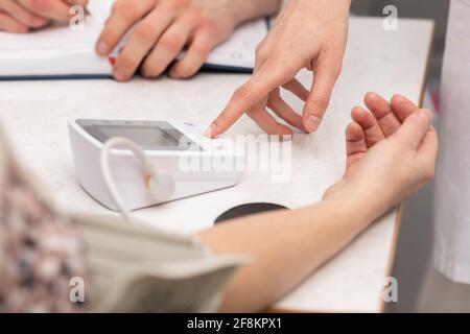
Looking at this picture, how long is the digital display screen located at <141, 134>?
I'd guess 11.2 centimeters.

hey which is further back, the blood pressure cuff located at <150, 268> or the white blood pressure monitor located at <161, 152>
It's the white blood pressure monitor.

